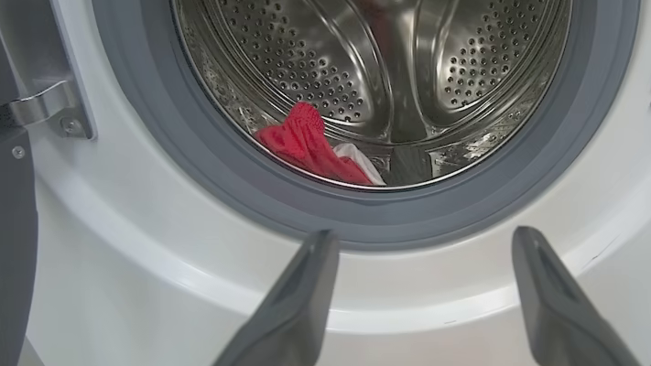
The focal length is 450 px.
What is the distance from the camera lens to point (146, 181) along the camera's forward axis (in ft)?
1.164

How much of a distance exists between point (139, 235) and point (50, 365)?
0.650 ft

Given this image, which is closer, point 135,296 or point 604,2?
point 604,2

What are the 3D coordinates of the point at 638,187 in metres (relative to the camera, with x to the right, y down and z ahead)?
(0.236, 0.004, 0.297)

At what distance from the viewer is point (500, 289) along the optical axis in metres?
0.370

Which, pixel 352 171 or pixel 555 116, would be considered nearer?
pixel 555 116

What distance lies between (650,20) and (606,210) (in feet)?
0.485

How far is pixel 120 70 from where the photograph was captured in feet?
1.017

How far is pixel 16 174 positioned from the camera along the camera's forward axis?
294 millimetres

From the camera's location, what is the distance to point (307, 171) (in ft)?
1.364

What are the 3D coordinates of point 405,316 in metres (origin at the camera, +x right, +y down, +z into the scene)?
(0.072, 0.120, 0.395)

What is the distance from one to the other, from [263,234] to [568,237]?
247 millimetres

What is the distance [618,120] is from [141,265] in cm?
37.2

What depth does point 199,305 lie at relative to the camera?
39.7 centimetres

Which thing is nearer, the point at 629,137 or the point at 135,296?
the point at 629,137

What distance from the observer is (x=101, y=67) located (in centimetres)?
31.1

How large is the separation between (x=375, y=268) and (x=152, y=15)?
0.245m

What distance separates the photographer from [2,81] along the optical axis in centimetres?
27.4

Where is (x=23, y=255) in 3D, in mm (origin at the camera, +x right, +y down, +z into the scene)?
(-176, 43, 304)

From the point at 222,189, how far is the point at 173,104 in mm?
70

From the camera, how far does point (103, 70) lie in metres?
0.312
